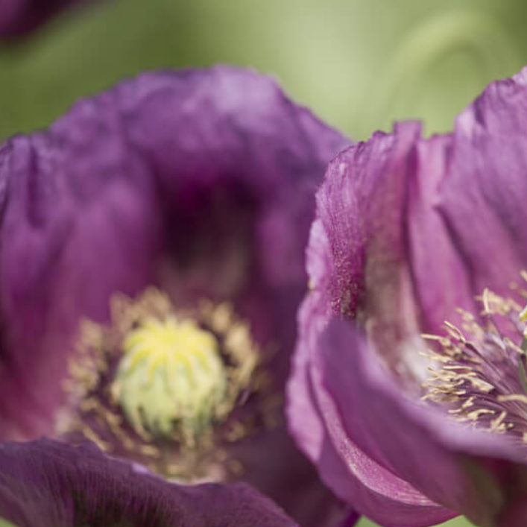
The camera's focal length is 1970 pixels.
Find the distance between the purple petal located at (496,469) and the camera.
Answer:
Somewhere near 23.1 cm.
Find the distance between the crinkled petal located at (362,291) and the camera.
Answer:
Somewhere near 26.7 cm.
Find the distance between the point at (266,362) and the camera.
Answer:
Somewhere near 32.2 cm.
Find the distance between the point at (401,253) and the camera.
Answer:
Somewhere near 27.7 cm.
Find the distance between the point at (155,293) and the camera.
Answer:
Somewhere near 32.9 cm.
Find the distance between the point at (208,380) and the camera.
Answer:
Somewhere near 31.3 cm.
